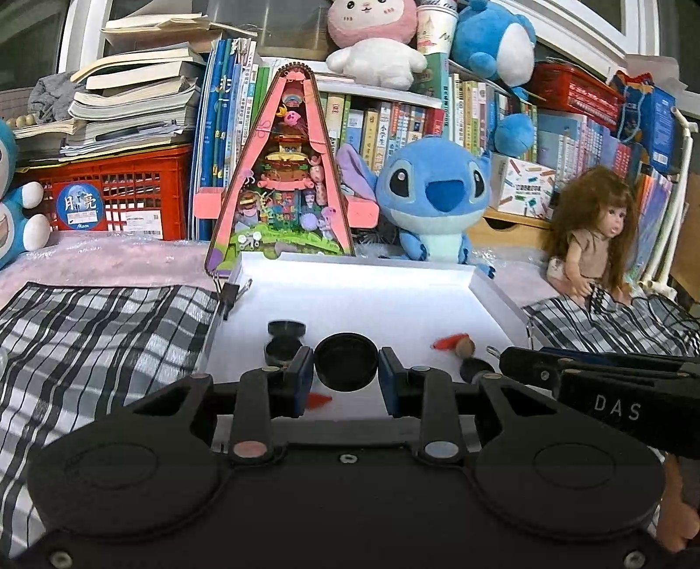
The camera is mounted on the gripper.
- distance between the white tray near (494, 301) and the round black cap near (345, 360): 269 mm.
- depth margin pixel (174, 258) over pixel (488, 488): 332 mm.
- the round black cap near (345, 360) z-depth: 163 mm.
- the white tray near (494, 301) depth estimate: 365 mm.
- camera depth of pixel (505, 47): 412 mm.
